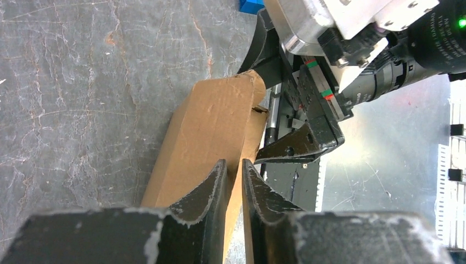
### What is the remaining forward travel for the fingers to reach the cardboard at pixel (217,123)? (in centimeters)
3 centimeters

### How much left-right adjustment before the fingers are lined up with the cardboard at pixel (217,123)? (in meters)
0.01 meters left

